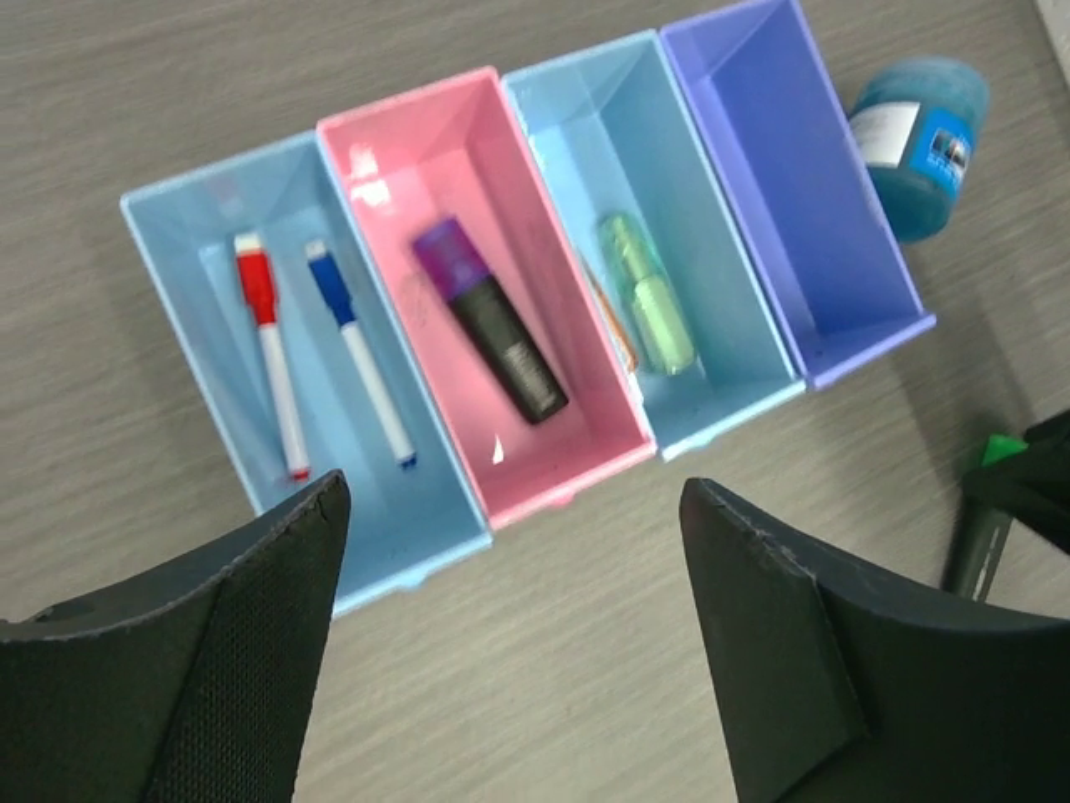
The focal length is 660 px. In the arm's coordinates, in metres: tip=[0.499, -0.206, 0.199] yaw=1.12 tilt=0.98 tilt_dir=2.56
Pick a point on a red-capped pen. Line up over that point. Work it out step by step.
Red-capped pen: at (268, 355)
Where the gripper would land: (468, 477)
Gap right in the picture ≈ -0.083 m
Gap up in the picture ≈ 0.053 m
Picture right, in the arm's axes = (cos(yaw), sin(yaw)) = (cos(1.12), sin(1.12)) = (0.436, 0.900)
Picture up, in the arm's axes = (-sin(yaw), cos(yaw)) = (-0.900, 0.436)
Move = gap right * picture right + gap up * picture up = -0.083 * (0.436, 0.900) + 0.053 * (-0.900, 0.436) = (-0.084, -0.052) m
New position = tip + move = (0.499, -0.206) + (-0.084, -0.052) = (0.415, -0.258) m
Length of the move = sqrt((-0.084)^2 + (-0.052)^2) = 0.099 m
Lined up before the move (within 0.02 m)? 0.099 >= 0.02, so no
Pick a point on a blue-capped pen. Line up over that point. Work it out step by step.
Blue-capped pen: at (358, 355)
Where the gripper would land: (468, 477)
Gap right in the picture ≈ -0.044 m
Gap up in the picture ≈ 0.054 m
Picture right, in the arm's axes = (cos(yaw), sin(yaw)) = (cos(1.12), sin(1.12)) = (0.436, 0.900)
Picture up, in the arm's axes = (-sin(yaw), cos(yaw)) = (-0.900, 0.436)
Move = gap right * picture right + gap up * picture up = -0.044 * (0.436, 0.900) + 0.054 * (-0.900, 0.436) = (-0.068, -0.016) m
New position = tip + move = (0.499, -0.206) + (-0.068, -0.016) = (0.431, -0.222) m
Length of the move = sqrt((-0.068)^2 + (-0.016)^2) = 0.070 m
Lined up before the move (within 0.02 m)? 0.070 >= 0.02, so no
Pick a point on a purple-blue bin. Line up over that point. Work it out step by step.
Purple-blue bin: at (803, 184)
Where the gripper would land: (468, 477)
Gap right in the picture ≈ 0.174 m
Gap up in the picture ≈ 0.148 m
Picture right, in the arm's axes = (cos(yaw), sin(yaw)) = (cos(1.12), sin(1.12)) = (0.436, 0.900)
Picture up, in the arm's axes = (-sin(yaw), cos(yaw)) = (-0.900, 0.436)
Move = gap right * picture right + gap up * picture up = 0.174 * (0.436, 0.900) + 0.148 * (-0.900, 0.436) = (-0.057, 0.221) m
New position = tip + move = (0.499, -0.206) + (-0.057, 0.221) = (0.442, 0.015) m
Length of the move = sqrt((-0.057)^2 + 0.221^2) = 0.228 m
Lined up before the move (within 0.02 m)? 0.228 >= 0.02, so no
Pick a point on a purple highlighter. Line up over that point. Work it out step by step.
Purple highlighter: at (494, 322)
Where the gripper would land: (468, 477)
Gap right in the picture ≈ 0.017 m
Gap up in the picture ≈ 0.072 m
Picture right, in the arm's axes = (cos(yaw), sin(yaw)) = (cos(1.12), sin(1.12)) = (0.436, 0.900)
Picture up, in the arm's axes = (-sin(yaw), cos(yaw)) = (-0.900, 0.436)
Move = gap right * picture right + gap up * picture up = 0.017 * (0.436, 0.900) + 0.072 * (-0.900, 0.436) = (-0.057, 0.047) m
New position = tip + move = (0.499, -0.206) + (-0.057, 0.047) = (0.442, -0.159) m
Length of the move = sqrt((-0.057)^2 + 0.047^2) = 0.074 m
Lined up before the move (within 0.02 m)? 0.074 >= 0.02, so no
